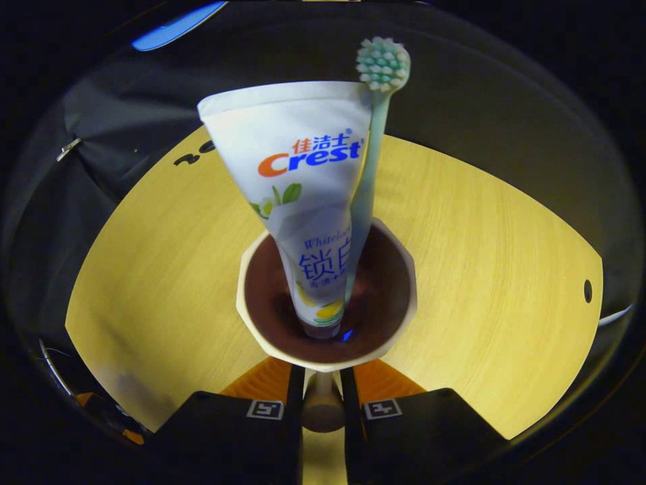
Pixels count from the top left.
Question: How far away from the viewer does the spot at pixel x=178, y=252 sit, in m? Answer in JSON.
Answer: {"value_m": 0.257}

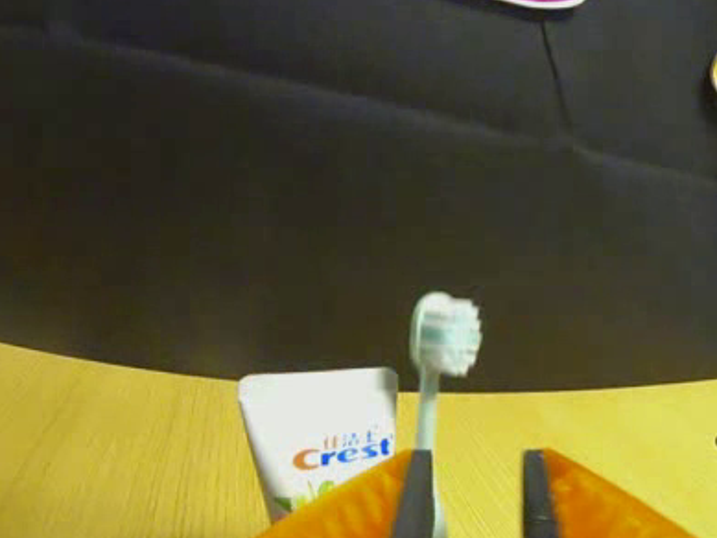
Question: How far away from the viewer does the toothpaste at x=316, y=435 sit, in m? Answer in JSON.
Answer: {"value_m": 0.156}

